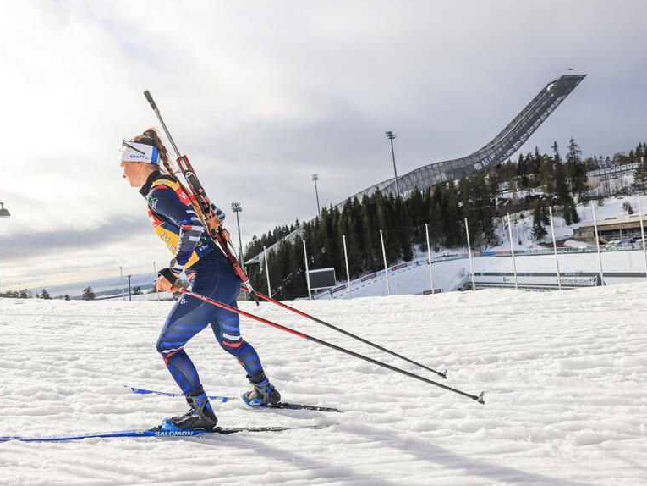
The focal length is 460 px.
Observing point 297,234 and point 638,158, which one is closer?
point 297,234

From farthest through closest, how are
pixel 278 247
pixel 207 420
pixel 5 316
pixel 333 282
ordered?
1. pixel 278 247
2. pixel 333 282
3. pixel 5 316
4. pixel 207 420

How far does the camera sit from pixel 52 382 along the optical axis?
4.32m

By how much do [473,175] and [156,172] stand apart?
197 feet

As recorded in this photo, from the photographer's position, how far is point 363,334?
270 inches

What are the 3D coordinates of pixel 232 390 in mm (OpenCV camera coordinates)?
(-838, 1350, 4126)

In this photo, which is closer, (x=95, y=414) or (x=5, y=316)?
(x=95, y=414)

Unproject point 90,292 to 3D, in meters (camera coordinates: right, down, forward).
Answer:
(-15.52, 3.31, 29.85)

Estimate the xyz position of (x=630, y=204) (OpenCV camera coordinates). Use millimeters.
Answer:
(33455, -4167, 51179)

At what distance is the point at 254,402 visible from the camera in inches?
139

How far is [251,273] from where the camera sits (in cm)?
4967

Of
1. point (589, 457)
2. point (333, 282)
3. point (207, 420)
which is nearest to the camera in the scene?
point (589, 457)

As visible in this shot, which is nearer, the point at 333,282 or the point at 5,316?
the point at 5,316

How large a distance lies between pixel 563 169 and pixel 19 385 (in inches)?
2751

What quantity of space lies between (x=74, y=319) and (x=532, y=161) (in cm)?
7909

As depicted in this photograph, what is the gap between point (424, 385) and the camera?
396 cm

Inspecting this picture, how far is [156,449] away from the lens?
8.87ft

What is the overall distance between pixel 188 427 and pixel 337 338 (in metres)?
4.03

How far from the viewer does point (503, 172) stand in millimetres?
77106

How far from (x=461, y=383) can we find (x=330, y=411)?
51.4 inches

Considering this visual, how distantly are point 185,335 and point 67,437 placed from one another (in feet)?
3.18

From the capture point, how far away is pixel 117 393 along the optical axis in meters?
4.00

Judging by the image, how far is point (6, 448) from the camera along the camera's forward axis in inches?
106
